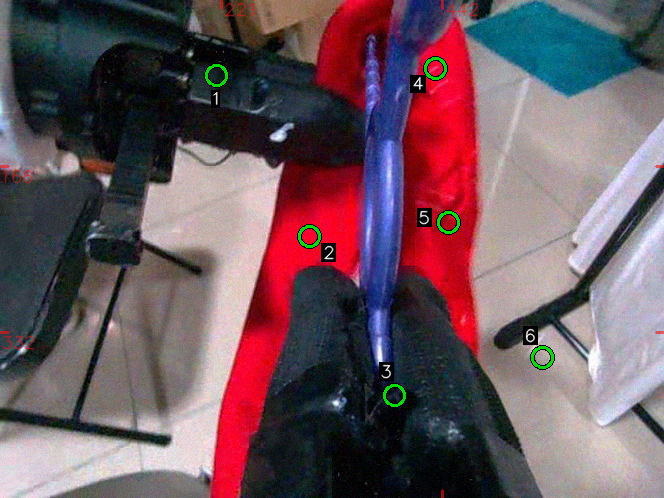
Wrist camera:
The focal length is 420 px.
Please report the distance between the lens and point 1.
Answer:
123 millimetres
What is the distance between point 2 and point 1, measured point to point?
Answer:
59 millimetres
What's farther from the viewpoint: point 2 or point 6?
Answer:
point 6
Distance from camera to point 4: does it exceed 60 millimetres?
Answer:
yep
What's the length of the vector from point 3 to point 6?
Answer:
874 millimetres
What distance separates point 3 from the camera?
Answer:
62 millimetres
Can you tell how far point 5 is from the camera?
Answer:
134 millimetres
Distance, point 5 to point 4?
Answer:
48 millimetres
